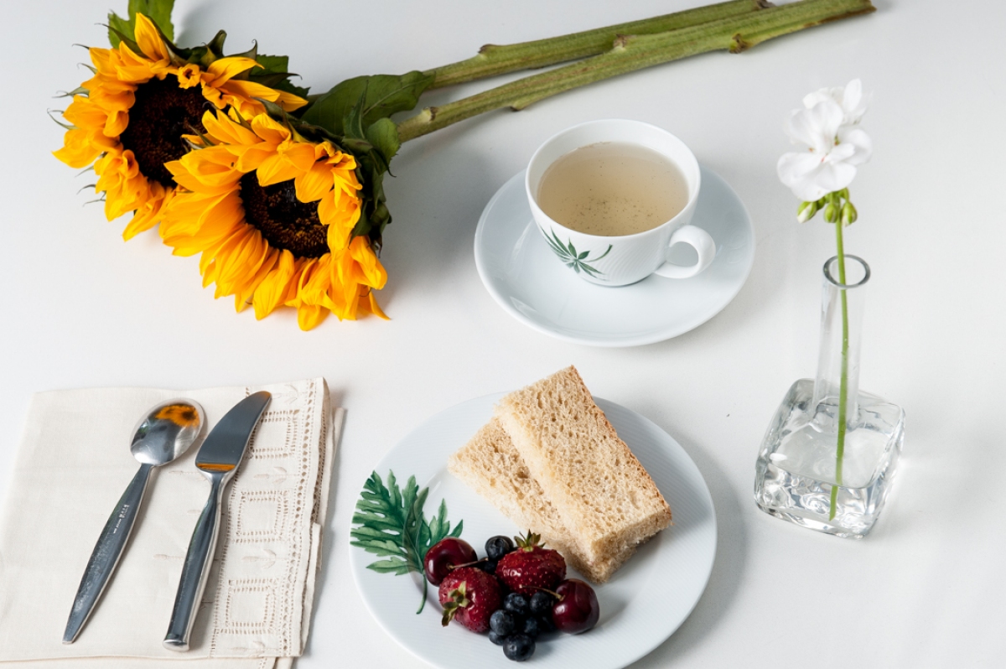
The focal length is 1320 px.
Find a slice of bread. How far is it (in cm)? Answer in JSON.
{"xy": [583, 469], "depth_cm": 65.1}
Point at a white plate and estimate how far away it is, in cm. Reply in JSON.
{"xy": [609, 306], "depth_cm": 73.8}
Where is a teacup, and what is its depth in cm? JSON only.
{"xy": [623, 247], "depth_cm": 70.4}
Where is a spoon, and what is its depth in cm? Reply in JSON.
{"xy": [117, 528], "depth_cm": 67.0}
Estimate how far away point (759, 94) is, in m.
0.854
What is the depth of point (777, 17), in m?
0.870
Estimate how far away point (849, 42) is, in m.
0.873
